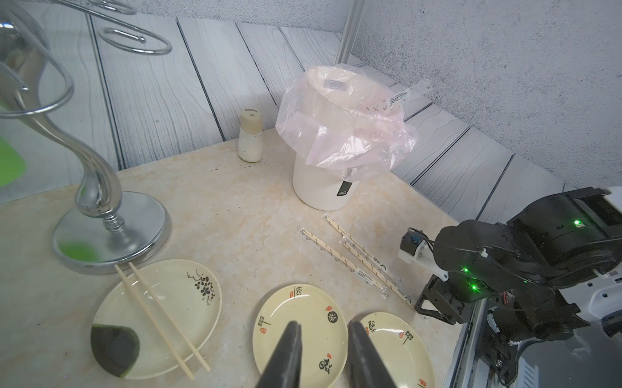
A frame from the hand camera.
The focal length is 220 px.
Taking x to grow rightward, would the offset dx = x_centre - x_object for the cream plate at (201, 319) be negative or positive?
Positive.
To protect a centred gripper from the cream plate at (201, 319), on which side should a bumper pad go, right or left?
Left.
